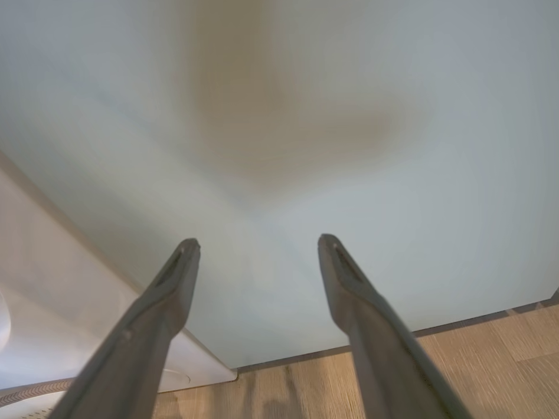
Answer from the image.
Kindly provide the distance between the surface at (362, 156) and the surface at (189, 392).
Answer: approx. 0.487 metres
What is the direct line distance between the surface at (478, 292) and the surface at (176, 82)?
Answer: approx. 0.361 metres
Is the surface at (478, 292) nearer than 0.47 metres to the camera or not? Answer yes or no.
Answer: yes
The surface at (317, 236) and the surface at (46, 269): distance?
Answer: approx. 0.226 metres
